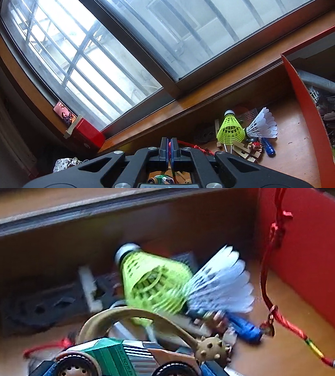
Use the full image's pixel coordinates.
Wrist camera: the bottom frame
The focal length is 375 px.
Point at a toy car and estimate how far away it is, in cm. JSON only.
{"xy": [126, 370], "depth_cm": 13.6}
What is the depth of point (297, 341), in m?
0.327
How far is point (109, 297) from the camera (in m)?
0.358
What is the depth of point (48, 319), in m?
0.339
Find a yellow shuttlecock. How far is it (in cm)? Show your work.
Position in the image: (154, 282)
Opposite edges: (118, 271), (182, 288)
Span in pixels = √((182 - 118)² + (288 - 271)²) = 66 px
Actual span ≈ 6.1 cm
Distance = focal length × actual span / span in pixels = 375 × 6.1 / 66 = 34.7 cm
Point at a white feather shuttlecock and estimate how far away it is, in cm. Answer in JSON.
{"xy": [223, 282], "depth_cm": 33.8}
